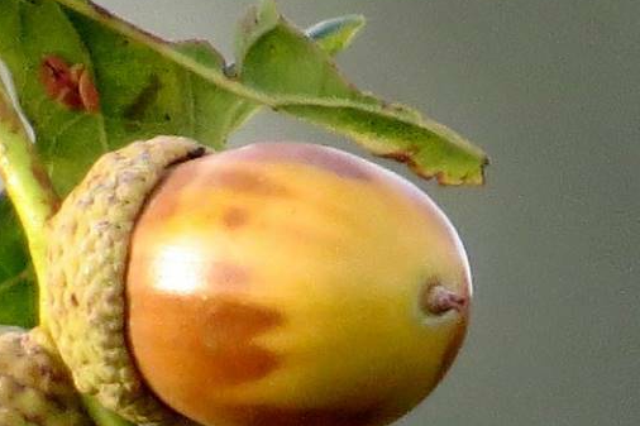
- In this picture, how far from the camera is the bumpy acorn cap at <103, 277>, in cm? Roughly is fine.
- Depth: 17cm.
